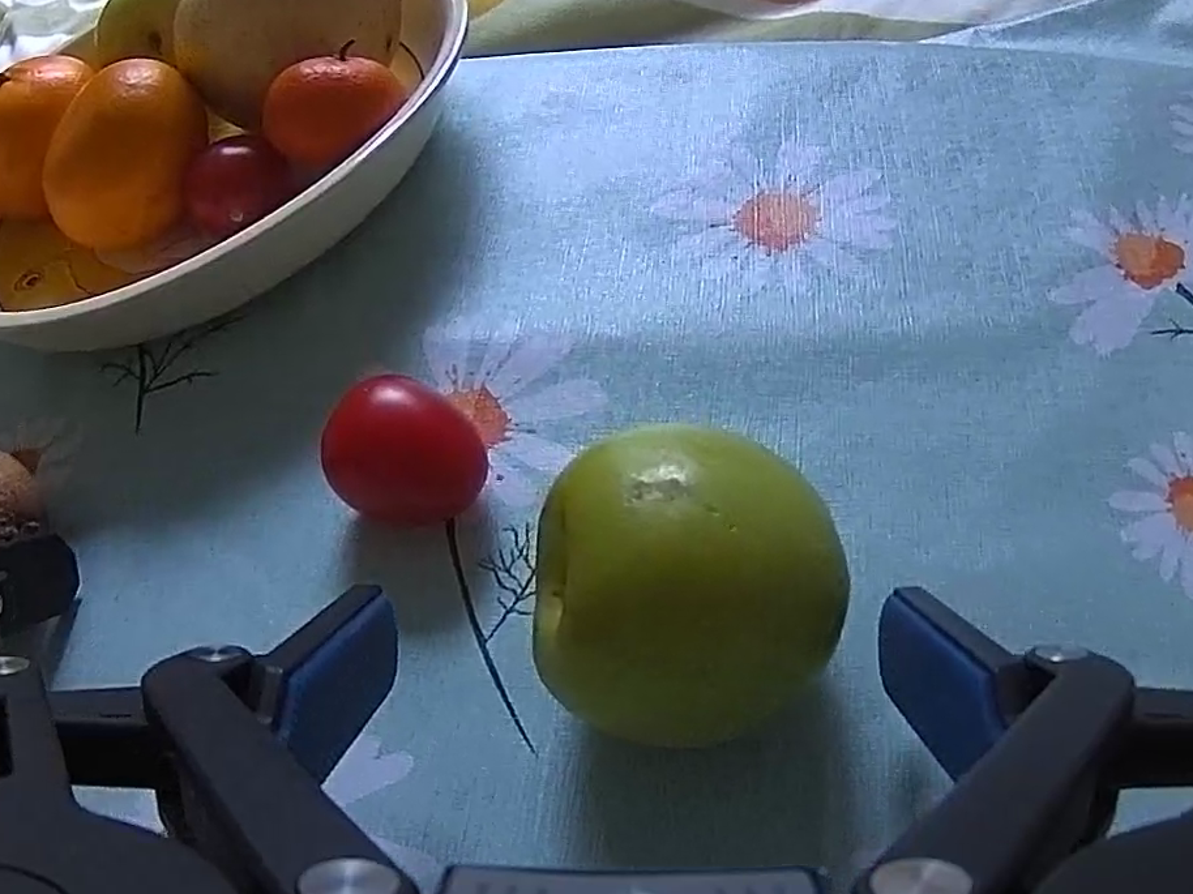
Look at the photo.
Query: will need to grip the red tomato, how wide is it
Result: Around 37 millimetres, I'd say.
Query: Judging by the image, how wide do you think the green apple is?
Result: roughly 44 millimetres
Query: whats closer to the camera the red tomato or the green apple
Result: That's the green apple.
Query: Depth to the table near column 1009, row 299, please.
Result: Maybe 224 millimetres.
